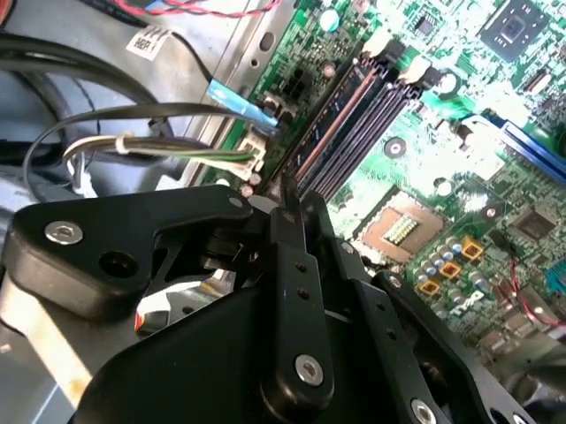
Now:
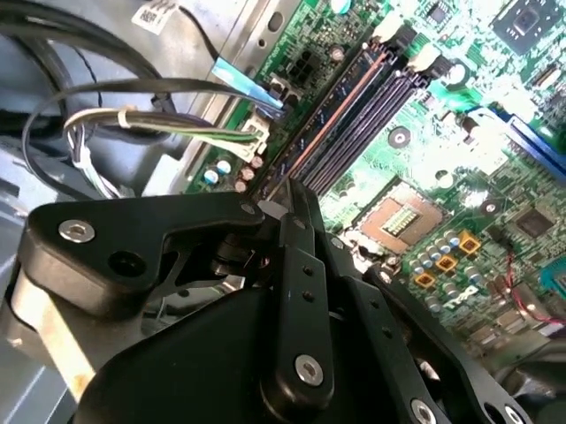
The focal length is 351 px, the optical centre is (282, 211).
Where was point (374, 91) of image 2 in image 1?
[367, 104]
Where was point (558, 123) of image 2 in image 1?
[552, 126]
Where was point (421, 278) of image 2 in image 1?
[426, 286]
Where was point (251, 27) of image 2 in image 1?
[243, 48]
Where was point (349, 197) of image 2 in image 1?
[349, 208]
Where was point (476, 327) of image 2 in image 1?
[484, 332]
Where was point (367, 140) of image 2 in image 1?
[363, 152]
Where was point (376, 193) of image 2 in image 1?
[375, 204]
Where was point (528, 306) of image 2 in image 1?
[535, 310]
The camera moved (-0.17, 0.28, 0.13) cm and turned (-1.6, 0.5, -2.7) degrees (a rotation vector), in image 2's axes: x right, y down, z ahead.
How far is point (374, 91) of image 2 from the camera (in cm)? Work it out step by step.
In image 1: (367, 104)
Lens distortion: small
Corrected for the turn = (367, 104) rotated by (1.6, -0.5, 2.7) degrees = (370, 98)
Parallax in y = 98 - 91 = 7 px, too small to triangulate
Depth by eye: about 16.9 cm
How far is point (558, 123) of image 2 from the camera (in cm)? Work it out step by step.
In image 1: (552, 126)
Lens distortion: small
Corrected for the turn = (552, 126) rotated by (1.6, -0.5, 2.7) degrees = (553, 129)
Parallax in y = 129 - 123 = 6 px, too small to triangulate
Depth by eye: about 17.8 cm
